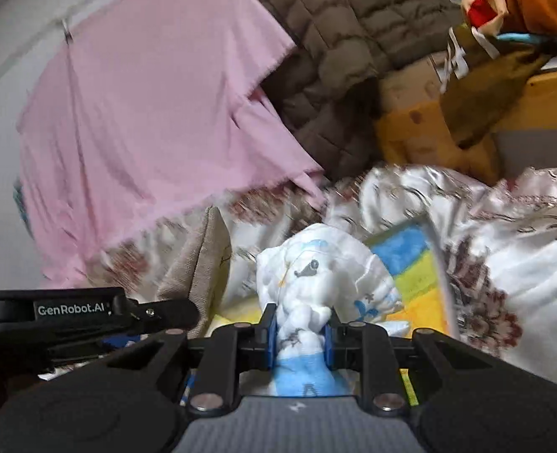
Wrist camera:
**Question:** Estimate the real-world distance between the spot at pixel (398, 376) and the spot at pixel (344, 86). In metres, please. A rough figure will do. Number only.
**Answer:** 0.54

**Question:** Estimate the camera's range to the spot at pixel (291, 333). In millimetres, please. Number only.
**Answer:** 108

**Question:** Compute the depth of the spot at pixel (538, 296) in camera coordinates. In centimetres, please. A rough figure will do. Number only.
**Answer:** 13

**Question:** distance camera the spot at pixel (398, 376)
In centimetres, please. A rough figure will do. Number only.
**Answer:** 6

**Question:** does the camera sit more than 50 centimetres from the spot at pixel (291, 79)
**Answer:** Yes

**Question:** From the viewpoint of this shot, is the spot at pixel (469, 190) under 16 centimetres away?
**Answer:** No

